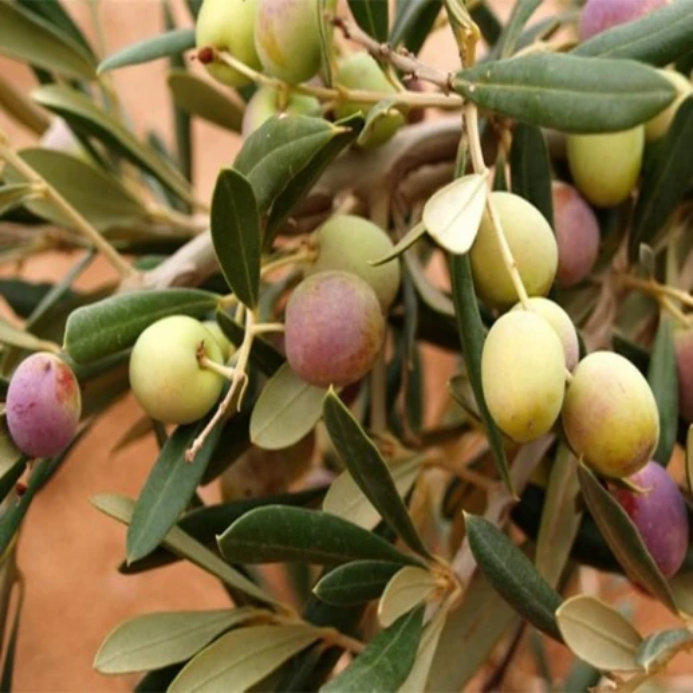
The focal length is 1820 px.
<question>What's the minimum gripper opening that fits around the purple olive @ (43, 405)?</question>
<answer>0.6 in.</answer>
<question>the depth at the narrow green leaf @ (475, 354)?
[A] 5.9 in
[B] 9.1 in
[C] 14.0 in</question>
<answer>[C]</answer>
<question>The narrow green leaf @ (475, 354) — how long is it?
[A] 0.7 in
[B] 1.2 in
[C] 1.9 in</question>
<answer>[C]</answer>
